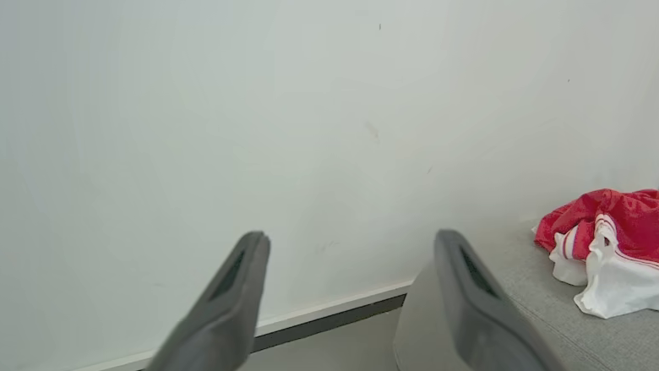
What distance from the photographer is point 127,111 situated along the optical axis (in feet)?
1.69

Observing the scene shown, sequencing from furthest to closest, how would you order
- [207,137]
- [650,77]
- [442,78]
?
[650,77] > [442,78] > [207,137]

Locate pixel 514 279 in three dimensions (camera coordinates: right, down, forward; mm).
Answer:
(240, 121, 515)

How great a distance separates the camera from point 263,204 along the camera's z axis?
0.66 m

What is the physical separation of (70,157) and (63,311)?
229mm

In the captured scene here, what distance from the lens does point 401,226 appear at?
2.789 ft

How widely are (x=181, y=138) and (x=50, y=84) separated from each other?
0.16 metres

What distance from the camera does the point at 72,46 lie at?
0.46 m

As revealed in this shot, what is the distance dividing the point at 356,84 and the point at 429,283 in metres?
0.33

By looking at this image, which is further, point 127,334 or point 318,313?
point 318,313

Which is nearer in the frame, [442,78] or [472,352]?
[472,352]

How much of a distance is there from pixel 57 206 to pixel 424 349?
0.53 m

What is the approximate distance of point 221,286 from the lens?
0.09 m

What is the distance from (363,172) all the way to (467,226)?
0.35m

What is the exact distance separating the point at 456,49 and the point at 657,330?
523mm

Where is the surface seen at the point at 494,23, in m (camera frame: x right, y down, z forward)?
(0.300, -0.294, 0.748)

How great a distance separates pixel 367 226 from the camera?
2.622 feet

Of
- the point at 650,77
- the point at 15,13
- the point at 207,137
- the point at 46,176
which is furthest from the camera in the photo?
the point at 650,77

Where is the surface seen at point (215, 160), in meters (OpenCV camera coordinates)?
(-0.162, -0.035, 0.593)

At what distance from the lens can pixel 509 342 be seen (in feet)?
0.23

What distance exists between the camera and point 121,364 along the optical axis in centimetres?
63.6

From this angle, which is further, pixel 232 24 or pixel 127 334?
pixel 127 334

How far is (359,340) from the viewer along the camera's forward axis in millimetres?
842
